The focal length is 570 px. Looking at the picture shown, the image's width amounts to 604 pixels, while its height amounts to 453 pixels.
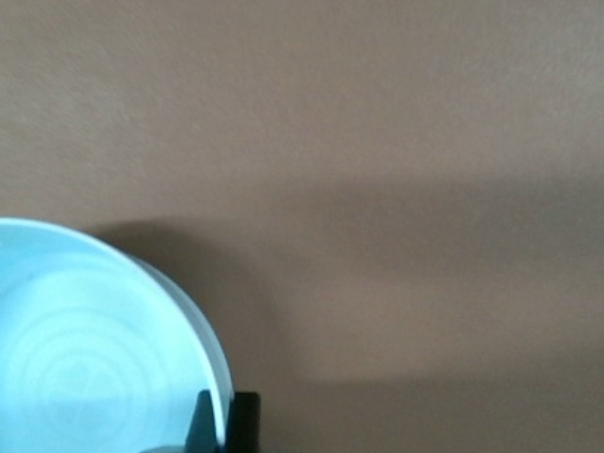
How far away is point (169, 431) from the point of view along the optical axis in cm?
17.7

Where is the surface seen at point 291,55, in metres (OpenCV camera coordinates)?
(-0.003, -0.051, 0.169)

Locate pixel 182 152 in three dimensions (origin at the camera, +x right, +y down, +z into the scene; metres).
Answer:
(-0.036, -0.023, 0.172)

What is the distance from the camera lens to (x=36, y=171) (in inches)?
6.75

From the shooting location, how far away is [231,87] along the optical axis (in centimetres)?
17.0

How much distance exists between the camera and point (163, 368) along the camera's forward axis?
0.175 meters

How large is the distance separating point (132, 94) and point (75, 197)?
0.120 feet

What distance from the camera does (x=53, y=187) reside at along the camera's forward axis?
0.172 m

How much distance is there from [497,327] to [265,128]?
0.094 m

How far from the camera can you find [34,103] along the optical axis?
0.555ft

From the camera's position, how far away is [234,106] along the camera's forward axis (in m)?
0.170

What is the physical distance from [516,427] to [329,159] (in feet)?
0.338

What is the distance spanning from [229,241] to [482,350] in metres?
0.085

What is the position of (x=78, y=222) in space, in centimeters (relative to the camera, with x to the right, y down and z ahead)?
(-7.0, -0.1, 17.3)

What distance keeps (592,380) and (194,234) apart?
0.132m

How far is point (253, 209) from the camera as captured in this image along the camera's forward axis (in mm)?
174

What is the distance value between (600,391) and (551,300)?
33 mm

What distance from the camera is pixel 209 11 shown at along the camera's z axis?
167 millimetres
